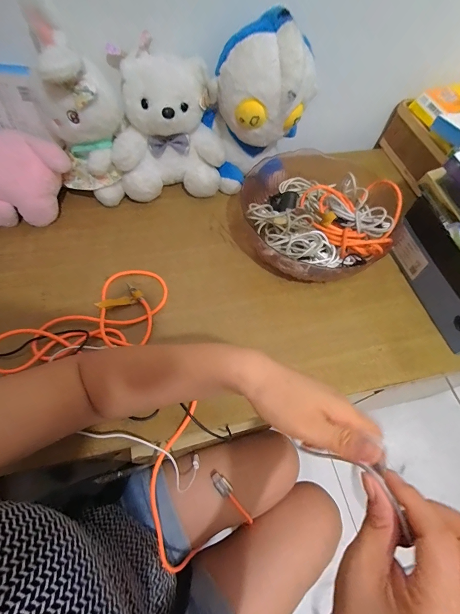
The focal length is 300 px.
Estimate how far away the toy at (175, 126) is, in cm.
50.1
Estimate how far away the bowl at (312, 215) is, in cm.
51.6
